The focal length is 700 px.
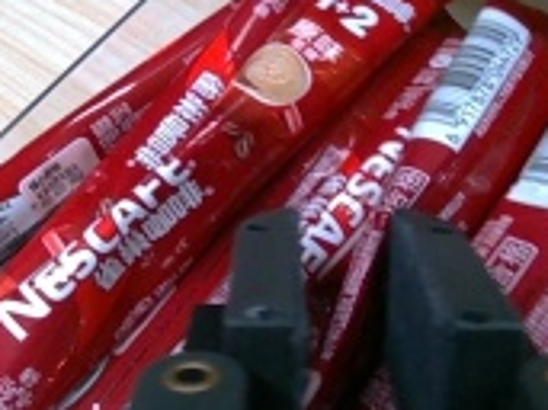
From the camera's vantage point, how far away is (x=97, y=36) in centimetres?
25.5

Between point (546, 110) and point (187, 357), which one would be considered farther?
point (546, 110)

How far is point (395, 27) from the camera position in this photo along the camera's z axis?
138mm

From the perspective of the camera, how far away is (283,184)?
0.430 ft

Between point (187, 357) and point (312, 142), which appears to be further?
point (312, 142)

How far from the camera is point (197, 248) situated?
0.125 metres

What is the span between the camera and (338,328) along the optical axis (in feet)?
0.301

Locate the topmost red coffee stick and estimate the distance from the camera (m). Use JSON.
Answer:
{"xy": [190, 174], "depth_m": 0.119}

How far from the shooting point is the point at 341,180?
0.127 metres

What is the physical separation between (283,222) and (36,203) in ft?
0.185

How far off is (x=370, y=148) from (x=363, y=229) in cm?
1.7

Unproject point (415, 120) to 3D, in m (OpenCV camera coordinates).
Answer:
(0.027, -0.016, 0.133)

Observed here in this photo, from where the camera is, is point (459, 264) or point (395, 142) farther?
point (395, 142)

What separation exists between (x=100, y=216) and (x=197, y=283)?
22mm

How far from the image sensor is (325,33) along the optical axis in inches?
5.31

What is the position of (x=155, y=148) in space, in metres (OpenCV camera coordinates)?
(-0.021, -0.010, 0.125)

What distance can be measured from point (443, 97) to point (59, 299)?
0.244 ft

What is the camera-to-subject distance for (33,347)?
10.9 centimetres
